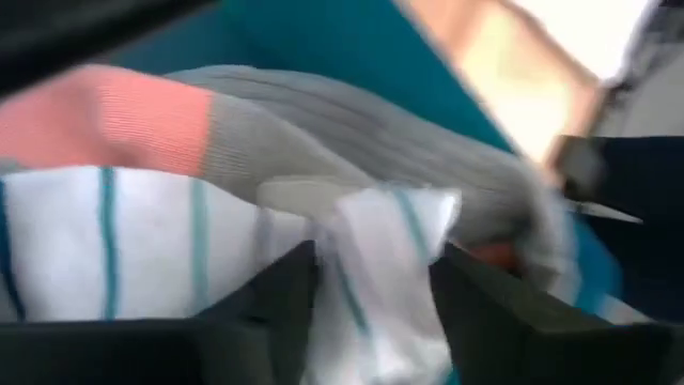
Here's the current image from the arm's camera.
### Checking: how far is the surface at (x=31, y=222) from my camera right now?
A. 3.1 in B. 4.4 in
A.

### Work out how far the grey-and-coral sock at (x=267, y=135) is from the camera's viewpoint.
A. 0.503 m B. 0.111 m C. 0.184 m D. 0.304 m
B.

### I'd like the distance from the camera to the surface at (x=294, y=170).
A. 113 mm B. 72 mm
A.

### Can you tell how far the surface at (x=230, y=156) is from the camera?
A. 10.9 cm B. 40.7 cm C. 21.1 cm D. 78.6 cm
A.

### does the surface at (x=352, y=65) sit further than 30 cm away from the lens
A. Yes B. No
B.

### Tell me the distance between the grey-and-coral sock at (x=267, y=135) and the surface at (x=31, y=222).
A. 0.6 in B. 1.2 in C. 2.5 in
C.

